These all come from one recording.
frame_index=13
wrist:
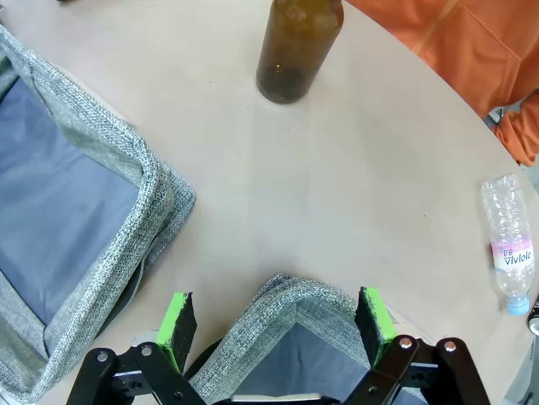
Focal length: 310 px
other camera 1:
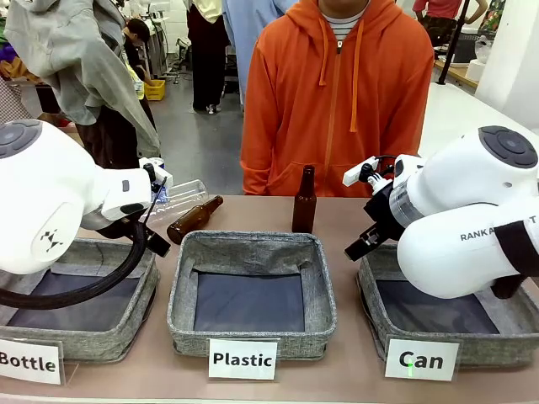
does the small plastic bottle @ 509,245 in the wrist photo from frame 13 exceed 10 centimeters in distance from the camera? yes
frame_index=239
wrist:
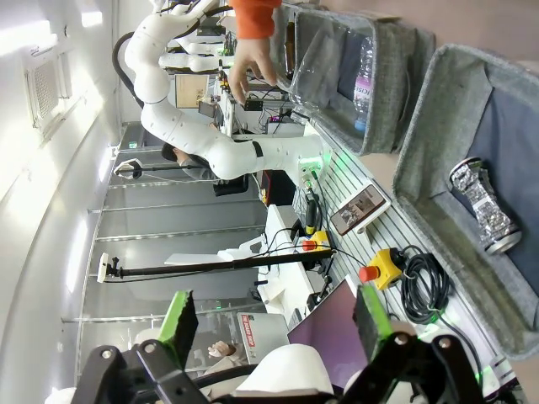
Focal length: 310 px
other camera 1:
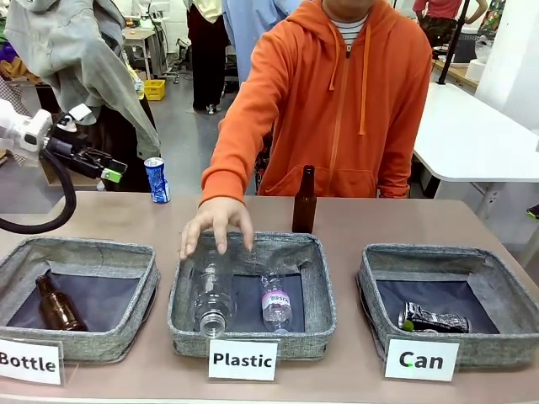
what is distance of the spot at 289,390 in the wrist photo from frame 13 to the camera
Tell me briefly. 24.4 centimeters or so.
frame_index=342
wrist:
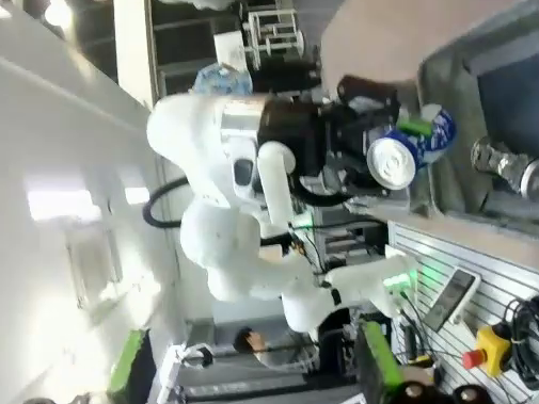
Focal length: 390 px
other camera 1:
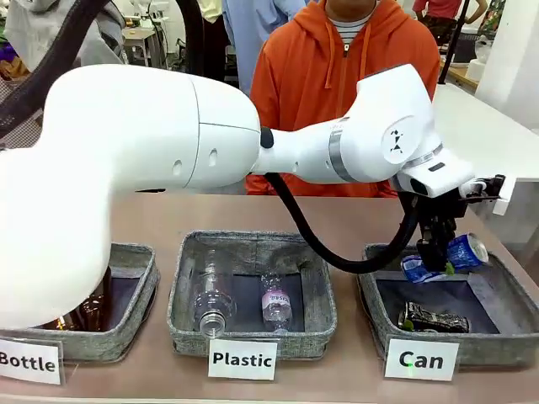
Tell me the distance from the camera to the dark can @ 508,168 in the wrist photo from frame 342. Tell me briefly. Around 38.1 centimeters.
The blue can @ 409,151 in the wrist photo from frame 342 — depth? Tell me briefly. About 35.8 centimeters.
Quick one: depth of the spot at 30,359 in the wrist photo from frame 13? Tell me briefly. Depth: 18.2 centimeters.
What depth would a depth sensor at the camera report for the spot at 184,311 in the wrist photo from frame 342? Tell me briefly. 561.8 centimeters from the camera.
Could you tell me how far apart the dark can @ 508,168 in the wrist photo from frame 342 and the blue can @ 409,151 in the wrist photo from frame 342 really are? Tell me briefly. Close to 13.9 centimeters.
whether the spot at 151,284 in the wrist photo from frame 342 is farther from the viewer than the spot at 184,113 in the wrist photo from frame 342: yes
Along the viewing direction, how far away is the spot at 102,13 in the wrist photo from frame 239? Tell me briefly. That's 332.7 centimeters.
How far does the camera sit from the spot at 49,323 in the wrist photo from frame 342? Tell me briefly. Maybe 223.9 centimeters.
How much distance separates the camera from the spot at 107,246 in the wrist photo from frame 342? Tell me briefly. About 341.3 centimeters.
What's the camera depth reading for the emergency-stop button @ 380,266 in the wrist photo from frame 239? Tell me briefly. Approximately 67.8 centimeters.
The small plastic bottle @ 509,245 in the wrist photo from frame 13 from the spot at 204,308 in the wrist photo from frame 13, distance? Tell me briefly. I'd say 35.8 centimeters.
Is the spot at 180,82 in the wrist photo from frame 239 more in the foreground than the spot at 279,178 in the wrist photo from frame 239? no
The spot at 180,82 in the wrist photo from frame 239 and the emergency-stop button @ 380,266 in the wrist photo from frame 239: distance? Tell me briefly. 282.7 centimeters
